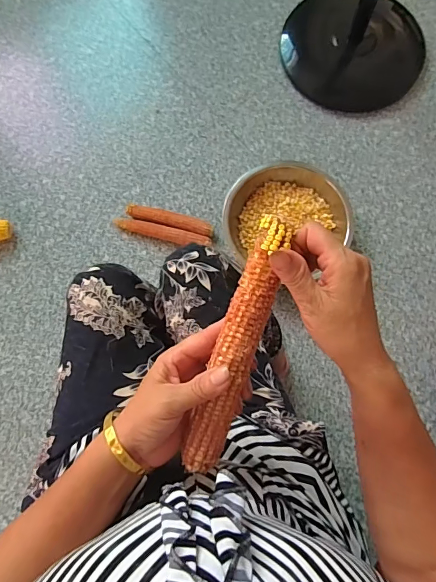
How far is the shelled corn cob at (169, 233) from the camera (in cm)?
94.7
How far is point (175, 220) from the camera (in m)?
0.935
